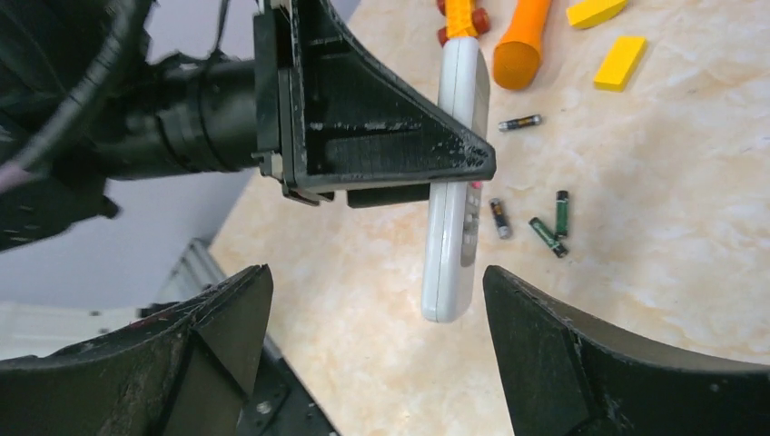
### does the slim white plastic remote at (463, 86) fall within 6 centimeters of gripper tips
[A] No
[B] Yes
[A] No

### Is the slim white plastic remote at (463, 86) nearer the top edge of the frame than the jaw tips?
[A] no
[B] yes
[B] yes

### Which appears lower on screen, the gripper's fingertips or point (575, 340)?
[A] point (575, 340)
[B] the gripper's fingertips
[A] point (575, 340)

